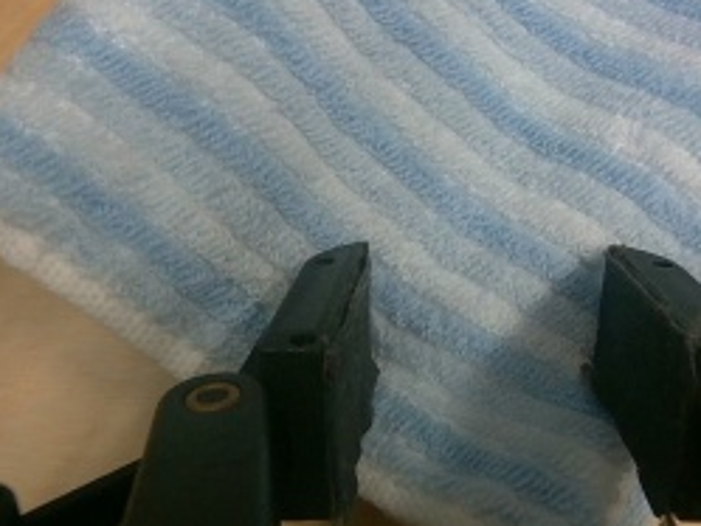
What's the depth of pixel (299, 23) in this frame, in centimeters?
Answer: 11.1 cm
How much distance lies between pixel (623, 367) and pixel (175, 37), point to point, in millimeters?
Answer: 89 mm
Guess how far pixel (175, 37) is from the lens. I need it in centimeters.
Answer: 10.7 cm
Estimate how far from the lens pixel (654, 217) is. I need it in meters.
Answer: 0.101 m
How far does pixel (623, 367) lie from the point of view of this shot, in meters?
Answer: 0.085 m
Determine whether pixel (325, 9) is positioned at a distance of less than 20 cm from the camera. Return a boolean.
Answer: true
